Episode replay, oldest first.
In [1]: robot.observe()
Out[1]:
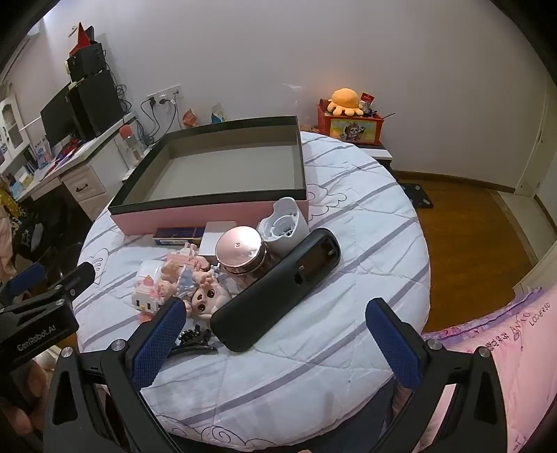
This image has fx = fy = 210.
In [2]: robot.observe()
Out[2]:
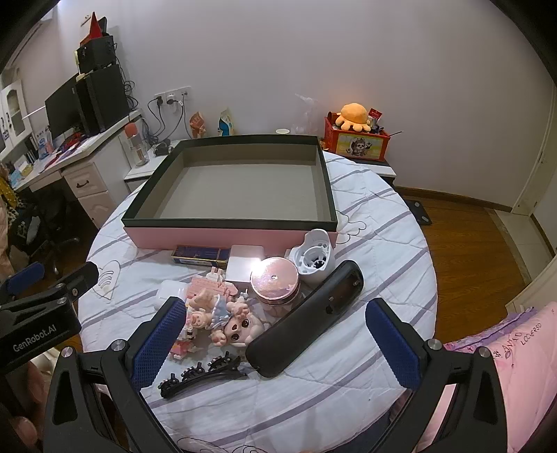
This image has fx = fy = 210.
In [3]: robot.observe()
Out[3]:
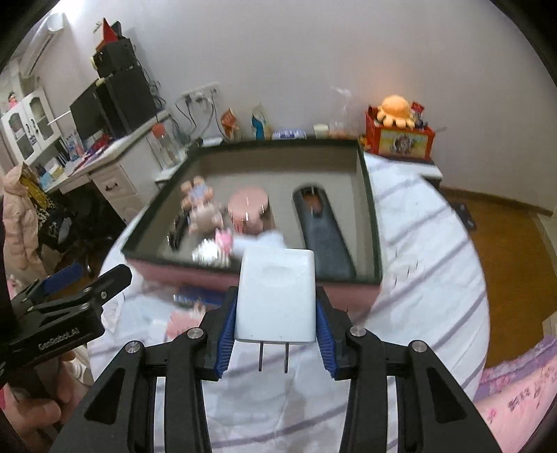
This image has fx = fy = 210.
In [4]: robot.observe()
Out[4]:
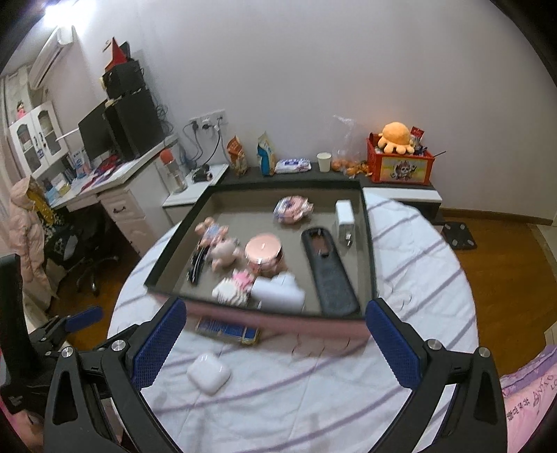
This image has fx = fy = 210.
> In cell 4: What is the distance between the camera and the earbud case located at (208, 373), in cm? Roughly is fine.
roughly 19 cm
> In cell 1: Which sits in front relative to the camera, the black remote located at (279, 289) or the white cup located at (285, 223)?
the black remote
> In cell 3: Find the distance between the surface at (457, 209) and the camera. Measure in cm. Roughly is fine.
roughly 106 cm
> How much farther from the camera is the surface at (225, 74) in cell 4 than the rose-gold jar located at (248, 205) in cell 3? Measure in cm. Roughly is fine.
65 cm
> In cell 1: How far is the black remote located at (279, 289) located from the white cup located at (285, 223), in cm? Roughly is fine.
roughly 8 cm
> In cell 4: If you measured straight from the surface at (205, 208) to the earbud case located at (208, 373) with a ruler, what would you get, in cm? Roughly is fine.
roughly 28 cm
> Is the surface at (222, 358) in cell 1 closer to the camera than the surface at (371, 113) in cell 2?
yes
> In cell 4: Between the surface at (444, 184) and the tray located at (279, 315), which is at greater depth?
the surface at (444, 184)
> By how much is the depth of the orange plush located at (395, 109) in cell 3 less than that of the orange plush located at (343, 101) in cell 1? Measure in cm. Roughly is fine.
15 cm
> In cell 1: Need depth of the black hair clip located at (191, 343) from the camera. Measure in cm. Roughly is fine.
roughly 17 cm
